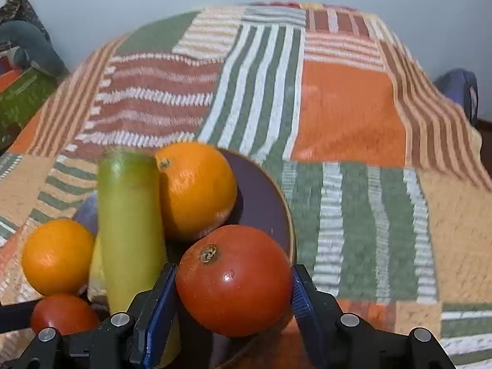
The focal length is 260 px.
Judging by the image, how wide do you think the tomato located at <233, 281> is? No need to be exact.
0.05m
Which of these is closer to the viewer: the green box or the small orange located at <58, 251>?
the small orange
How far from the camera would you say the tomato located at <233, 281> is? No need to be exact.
0.09m
